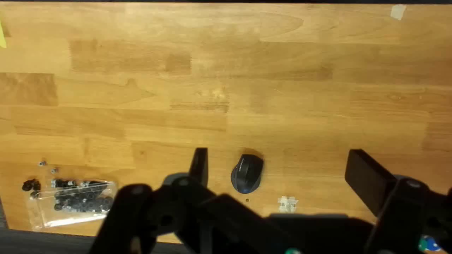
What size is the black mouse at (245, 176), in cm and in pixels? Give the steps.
True size ≈ 9.4 cm
Edge pixels: (243, 193), (249, 154)
Size in the image = sqrt((249 - 243)^2 + (193 - 154)^2) = 39 px
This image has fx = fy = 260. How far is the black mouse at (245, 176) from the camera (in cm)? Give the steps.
Depth = focal length * true size / size in the image = 260 * 9.4 / 39 = 62.7 cm
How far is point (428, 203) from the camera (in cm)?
10.2
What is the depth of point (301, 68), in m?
0.537
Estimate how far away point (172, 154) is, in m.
0.628
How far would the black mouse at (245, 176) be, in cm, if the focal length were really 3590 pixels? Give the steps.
Depth = focal length * true size / size in the image = 3590 * 9.4 / 39 = 865.3 cm
